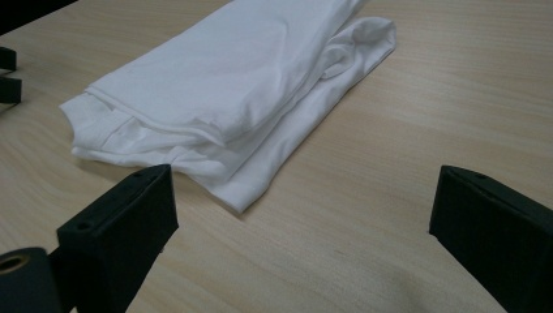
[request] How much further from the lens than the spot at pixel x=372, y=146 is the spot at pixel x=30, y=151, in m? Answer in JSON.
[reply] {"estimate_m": 0.047}
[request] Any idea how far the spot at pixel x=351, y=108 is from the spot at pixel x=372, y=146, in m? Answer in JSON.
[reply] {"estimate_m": 0.037}
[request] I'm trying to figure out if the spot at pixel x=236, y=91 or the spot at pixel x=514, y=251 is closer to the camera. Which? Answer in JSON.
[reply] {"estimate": "spot at pixel x=514, y=251"}
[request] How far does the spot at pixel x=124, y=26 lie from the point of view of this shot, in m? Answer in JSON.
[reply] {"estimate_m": 0.367}
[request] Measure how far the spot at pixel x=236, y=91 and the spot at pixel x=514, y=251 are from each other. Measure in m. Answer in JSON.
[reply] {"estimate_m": 0.179}
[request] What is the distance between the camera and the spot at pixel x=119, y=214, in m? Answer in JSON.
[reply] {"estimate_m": 0.064}
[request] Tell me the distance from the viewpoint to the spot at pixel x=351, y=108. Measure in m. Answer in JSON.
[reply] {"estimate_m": 0.194}
